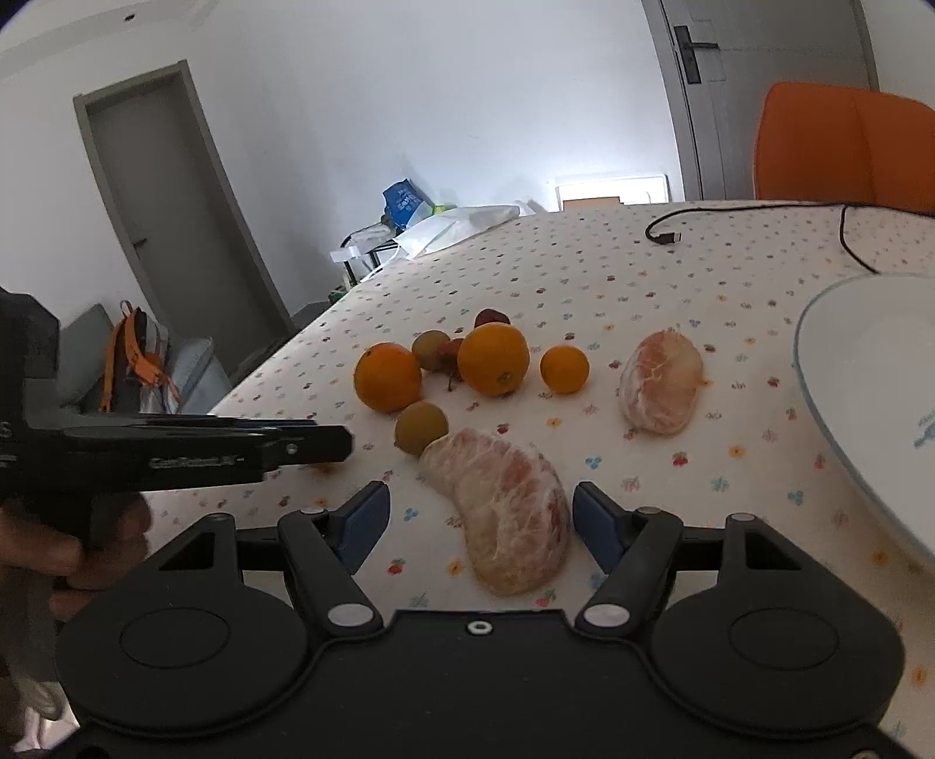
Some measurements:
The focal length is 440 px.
**Question:** Before grasping, the arm should get the white plate at (x=847, y=350) into the image centre. Should the camera yaw right or left?
**Answer:** right

**Question:** Which side should I shove the white plate at (x=847, y=350) from, left or right, so it slides out of the frame across the closer side edge?
**Answer:** left

